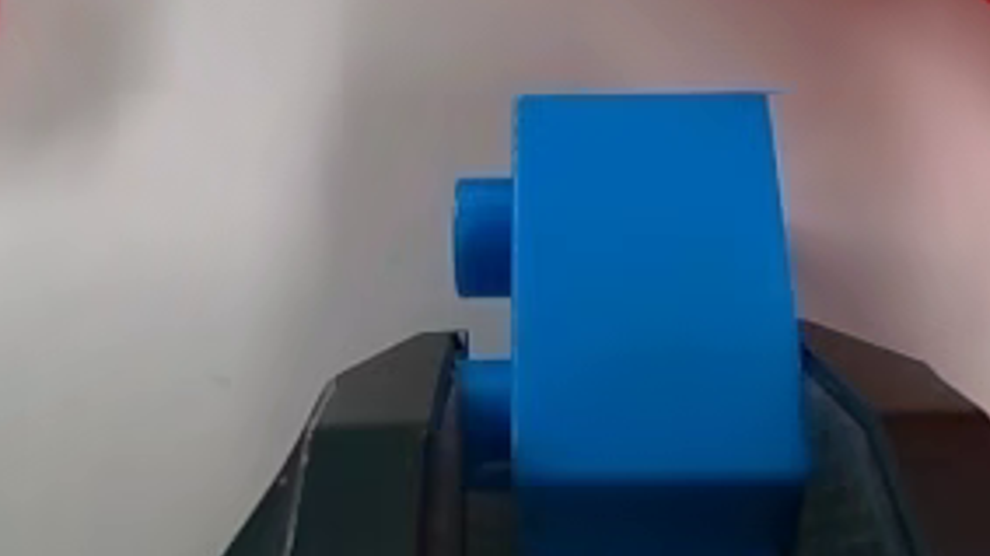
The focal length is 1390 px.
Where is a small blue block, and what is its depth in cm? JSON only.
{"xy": [652, 330], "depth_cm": 8.6}
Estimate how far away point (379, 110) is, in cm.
12.8
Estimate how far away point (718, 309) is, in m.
0.09
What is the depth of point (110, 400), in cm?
11.5
